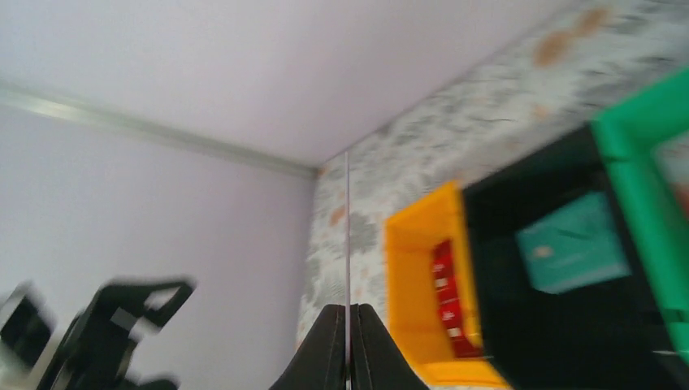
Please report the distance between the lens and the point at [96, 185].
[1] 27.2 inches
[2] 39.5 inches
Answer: 1
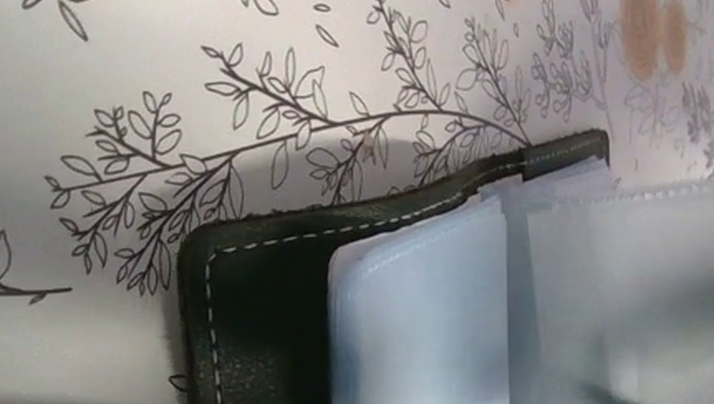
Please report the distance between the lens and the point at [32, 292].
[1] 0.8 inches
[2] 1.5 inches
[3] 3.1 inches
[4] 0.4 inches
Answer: 3
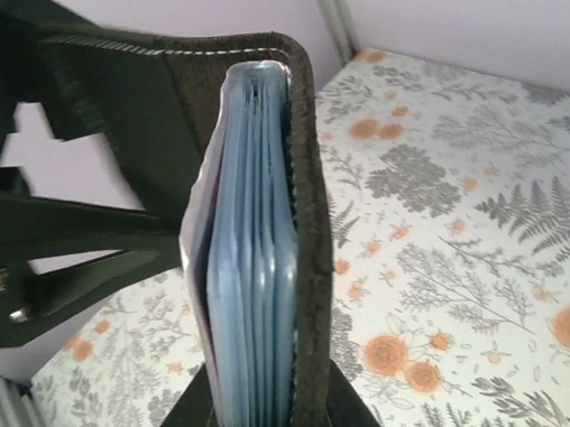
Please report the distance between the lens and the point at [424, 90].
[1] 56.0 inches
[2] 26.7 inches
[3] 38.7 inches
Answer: 2
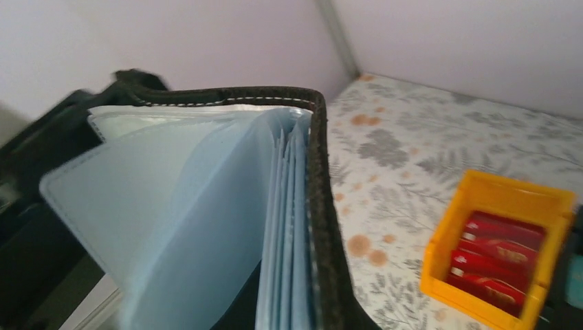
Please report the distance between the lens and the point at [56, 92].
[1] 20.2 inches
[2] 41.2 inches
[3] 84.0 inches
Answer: 1
